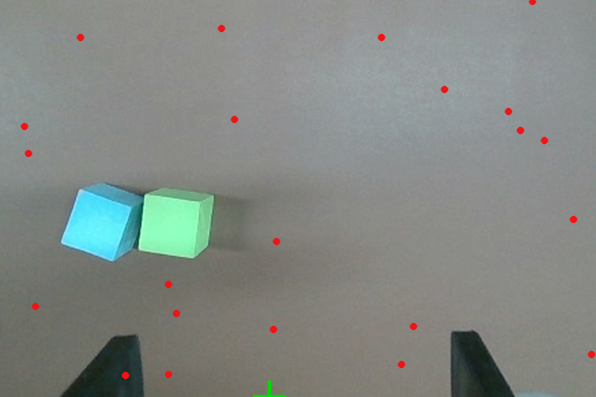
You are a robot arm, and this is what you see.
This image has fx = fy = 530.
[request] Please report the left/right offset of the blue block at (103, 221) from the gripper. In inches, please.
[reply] 8.8 inches left
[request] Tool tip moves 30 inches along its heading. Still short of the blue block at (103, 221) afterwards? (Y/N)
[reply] N
